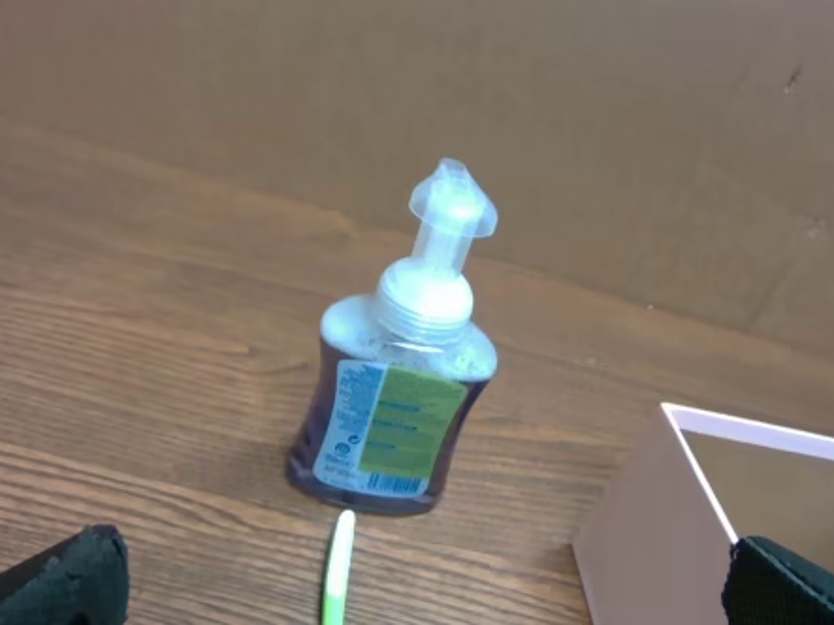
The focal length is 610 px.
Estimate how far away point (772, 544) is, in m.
0.087
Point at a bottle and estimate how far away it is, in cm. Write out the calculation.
Position in the image: (405, 349)
Endpoints: (325, 315), (495, 356)
Size in the image = √((495 - 325)² + (356 - 315)²) = 175 px
Actual size ≈ 7.8 cm
Distance from the camera = focal length × actual size / size in the image = 610 × 7.8 / 175 = 27.2 cm
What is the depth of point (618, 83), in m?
0.525
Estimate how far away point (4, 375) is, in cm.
31.5
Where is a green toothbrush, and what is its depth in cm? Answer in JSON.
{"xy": [343, 535], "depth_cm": 28.3}
